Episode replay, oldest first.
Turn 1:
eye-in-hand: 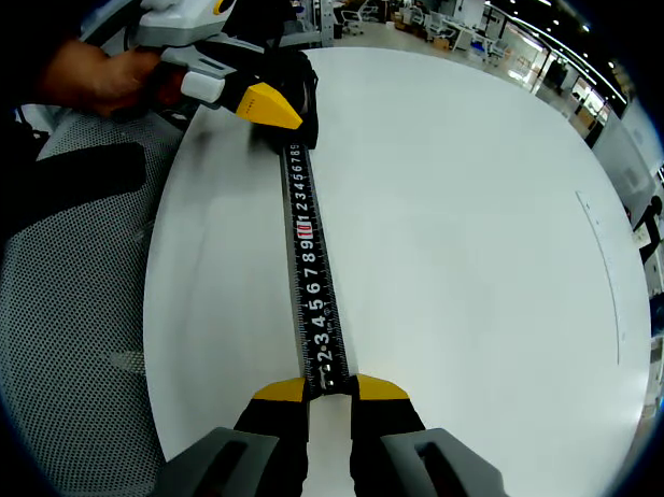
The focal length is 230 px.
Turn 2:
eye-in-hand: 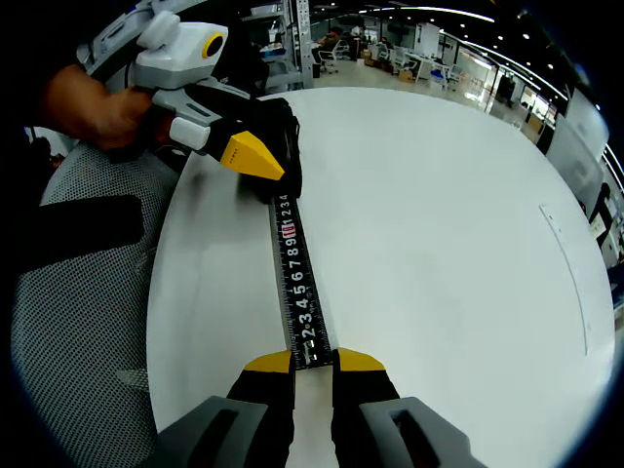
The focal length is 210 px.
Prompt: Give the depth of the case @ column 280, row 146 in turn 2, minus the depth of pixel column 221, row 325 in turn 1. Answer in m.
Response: 0.033m

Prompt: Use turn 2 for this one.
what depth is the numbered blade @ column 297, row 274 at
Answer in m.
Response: Roughly 0.136m

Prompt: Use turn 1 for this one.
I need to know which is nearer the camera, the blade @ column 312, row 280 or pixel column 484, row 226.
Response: The blade @ column 312, row 280

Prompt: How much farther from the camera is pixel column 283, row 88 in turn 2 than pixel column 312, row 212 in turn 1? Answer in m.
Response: 0.717m

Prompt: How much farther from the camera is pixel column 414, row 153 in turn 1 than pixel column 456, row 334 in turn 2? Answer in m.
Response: 0.066m

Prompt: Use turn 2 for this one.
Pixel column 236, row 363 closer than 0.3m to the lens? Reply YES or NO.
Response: YES

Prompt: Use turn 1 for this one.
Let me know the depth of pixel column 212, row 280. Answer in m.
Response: Roughly 0.143m

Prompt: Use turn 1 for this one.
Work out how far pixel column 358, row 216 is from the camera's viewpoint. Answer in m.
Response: Roughly 0.160m

